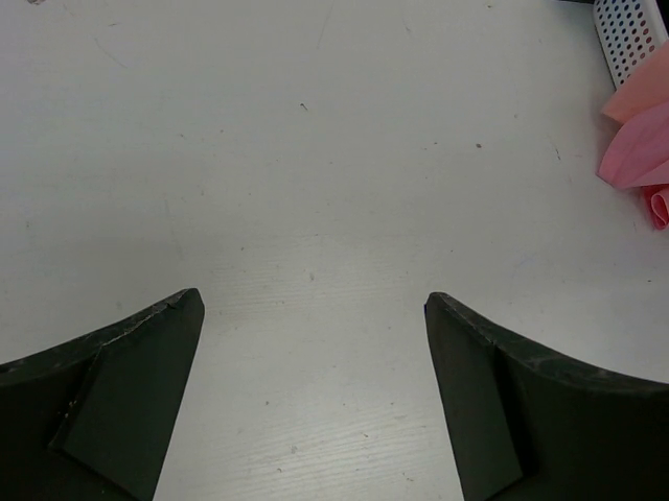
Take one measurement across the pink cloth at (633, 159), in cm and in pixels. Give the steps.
Real size ≈ 8.1 cm
Opposite edges: (633, 117), (633, 186)
Size in pixels = 186 - 117 = 69 px
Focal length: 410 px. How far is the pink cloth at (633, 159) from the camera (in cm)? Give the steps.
Depth = focal length * real size / size in pixels = 410 * 8.1 / 69 = 48.1 cm
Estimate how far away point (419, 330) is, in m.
0.402
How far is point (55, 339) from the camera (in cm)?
32.3
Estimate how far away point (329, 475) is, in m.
0.352
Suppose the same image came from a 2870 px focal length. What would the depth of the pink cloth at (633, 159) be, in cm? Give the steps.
Depth = focal length * real size / size in pixels = 2870 * 8.1 / 69 = 336.9 cm
